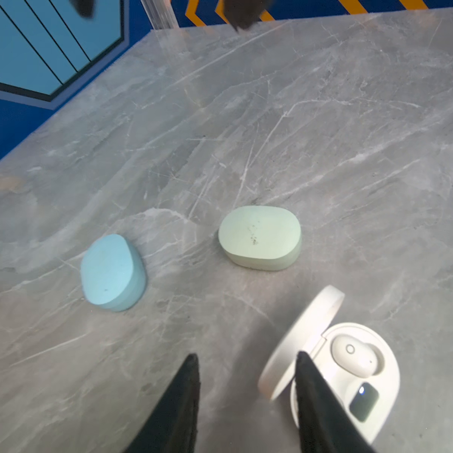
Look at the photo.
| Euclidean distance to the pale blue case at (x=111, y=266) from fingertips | 14.4 centimeters. |
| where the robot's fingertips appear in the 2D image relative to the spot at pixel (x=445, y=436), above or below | Above. |
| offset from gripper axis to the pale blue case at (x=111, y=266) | Left 10.4 centimeters, down 2.7 centimeters. |
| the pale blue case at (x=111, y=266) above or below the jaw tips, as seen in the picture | Above. |
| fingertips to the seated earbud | 6.3 centimeters. |
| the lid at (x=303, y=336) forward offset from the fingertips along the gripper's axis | 2.3 centimeters. |
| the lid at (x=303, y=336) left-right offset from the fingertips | Right 2.6 centimeters. |
